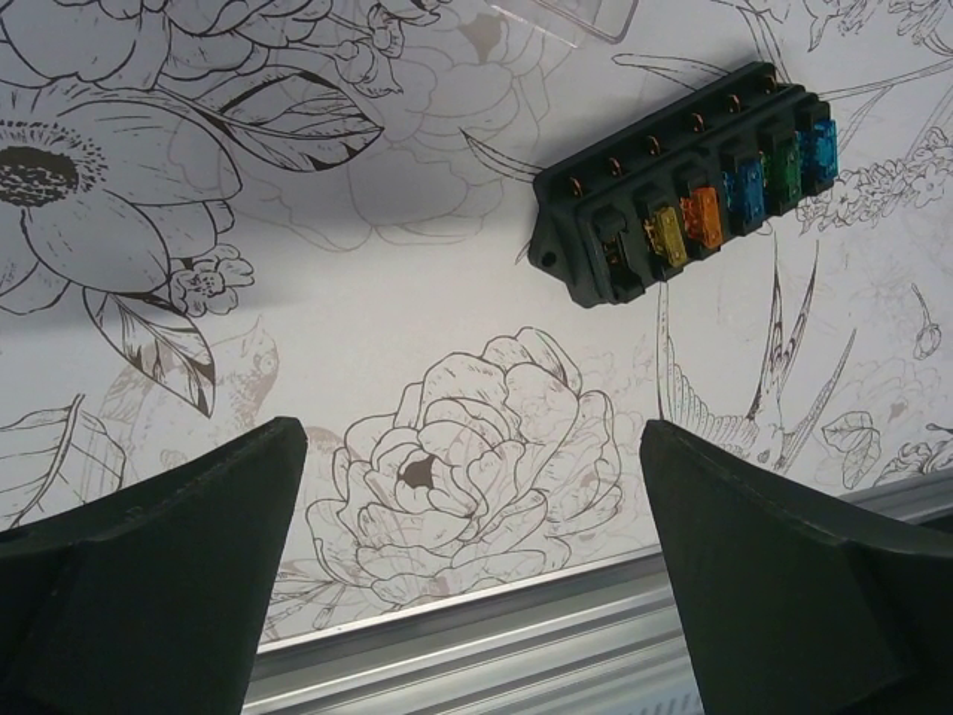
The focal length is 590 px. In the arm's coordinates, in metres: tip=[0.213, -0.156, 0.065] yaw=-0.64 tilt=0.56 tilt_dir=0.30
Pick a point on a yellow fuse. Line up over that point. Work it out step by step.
Yellow fuse: at (663, 231)
Going straight down, the gripper lands at: (397, 340)
Gap right in the image ≈ 0.077 m
Gap up in the image ≈ 0.040 m
Image right, in the arm's axes = (cos(yaw), sin(yaw)) = (cos(-0.64), sin(-0.64)) = (0.802, -0.597)
Image up, in the arm's axes = (-sin(yaw), cos(yaw)) = (0.597, 0.802)
Move = gap right × image right + gap up × image up = 0.077 × (0.802, -0.597) + 0.040 × (0.597, 0.802) = (0.086, -0.014) m
Goal = tip + move = (0.213, -0.156) + (0.086, -0.014) = (0.299, -0.170) m
Length of the move = √(0.086² + (-0.014)²) = 0.087 m
Lined up already (within 0.02 m)? 0.087 ≥ 0.02, so no
